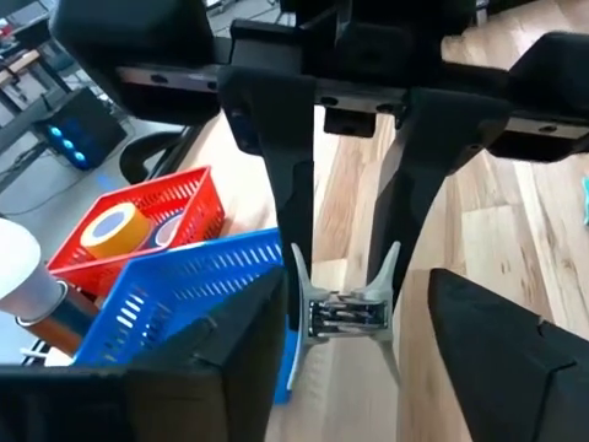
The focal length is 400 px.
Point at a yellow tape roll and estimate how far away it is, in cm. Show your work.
Pixel: (115, 233)
Endpoints: (94, 256), (138, 211)
Size in pixels = sqrt((138 - 94)**2 + (256 - 211)**2) = 63 px
Real size ~ 5.9 cm
Distance from the camera = focal length * real size / size in pixels = 400 * 5.9 / 63 = 37.5 cm
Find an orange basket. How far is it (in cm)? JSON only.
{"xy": [96, 270], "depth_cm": 35.2}
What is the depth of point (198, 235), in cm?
37.6
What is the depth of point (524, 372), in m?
0.07
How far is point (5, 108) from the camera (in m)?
3.01
